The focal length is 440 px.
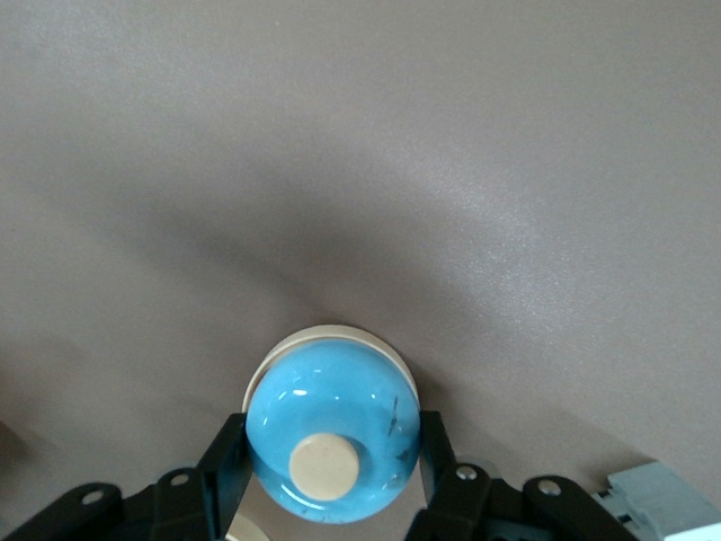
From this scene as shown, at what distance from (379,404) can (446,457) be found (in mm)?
24

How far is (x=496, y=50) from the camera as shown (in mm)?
152

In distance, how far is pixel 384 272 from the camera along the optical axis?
16.2cm

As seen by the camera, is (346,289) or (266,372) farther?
(346,289)

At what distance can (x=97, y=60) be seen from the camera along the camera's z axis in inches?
6.45

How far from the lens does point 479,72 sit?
15.3 centimetres

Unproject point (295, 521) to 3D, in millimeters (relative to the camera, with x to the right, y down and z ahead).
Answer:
(-27, 99, 173)

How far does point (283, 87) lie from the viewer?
15.9 cm

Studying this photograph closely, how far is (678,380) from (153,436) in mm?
202

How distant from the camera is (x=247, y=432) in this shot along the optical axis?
13.7cm

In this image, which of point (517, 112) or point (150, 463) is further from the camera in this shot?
point (150, 463)

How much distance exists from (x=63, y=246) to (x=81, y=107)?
0.178 feet

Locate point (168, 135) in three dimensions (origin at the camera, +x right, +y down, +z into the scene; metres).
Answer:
(-0.074, -0.052, 0.164)

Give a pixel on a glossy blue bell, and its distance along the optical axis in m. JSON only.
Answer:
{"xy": [334, 435], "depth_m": 0.120}

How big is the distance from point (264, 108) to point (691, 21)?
0.492 feet

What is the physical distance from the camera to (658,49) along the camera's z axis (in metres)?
0.15

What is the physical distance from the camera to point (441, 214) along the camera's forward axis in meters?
0.16
